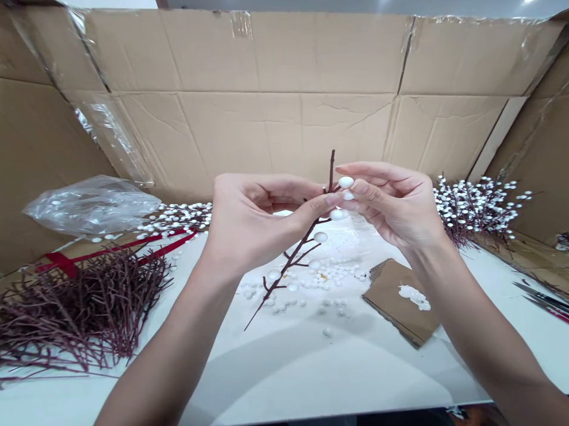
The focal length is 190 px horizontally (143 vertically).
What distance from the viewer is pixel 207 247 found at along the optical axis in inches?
4.95

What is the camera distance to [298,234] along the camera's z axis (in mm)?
115

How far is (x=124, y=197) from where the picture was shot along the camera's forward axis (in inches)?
23.37

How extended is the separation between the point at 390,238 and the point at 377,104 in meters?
0.528

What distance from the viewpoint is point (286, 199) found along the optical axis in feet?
0.539

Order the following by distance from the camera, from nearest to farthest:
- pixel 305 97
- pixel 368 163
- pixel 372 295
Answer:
1. pixel 368 163
2. pixel 372 295
3. pixel 305 97

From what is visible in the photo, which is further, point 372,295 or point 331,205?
point 372,295

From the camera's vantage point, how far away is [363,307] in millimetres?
304

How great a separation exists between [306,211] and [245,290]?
12.65 inches

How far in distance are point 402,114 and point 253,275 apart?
0.653m

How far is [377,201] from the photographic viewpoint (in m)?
0.137

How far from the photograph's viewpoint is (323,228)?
480mm

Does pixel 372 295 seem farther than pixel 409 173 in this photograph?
Yes

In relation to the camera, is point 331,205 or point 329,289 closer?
point 331,205

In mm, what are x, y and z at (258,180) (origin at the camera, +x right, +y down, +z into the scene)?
(-15, -27, 122)

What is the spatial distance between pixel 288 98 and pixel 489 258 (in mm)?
706

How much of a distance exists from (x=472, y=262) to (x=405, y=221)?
42.0cm

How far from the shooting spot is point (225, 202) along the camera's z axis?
0.121 m

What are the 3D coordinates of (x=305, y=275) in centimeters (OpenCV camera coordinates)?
(4.3, 16.7, 38.3)

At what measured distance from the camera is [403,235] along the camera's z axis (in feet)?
0.479

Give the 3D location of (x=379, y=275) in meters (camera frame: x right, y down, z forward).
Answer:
(0.185, 0.165, 0.354)

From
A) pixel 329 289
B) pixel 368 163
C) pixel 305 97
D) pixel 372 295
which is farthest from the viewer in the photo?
pixel 305 97

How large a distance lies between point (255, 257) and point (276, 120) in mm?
559
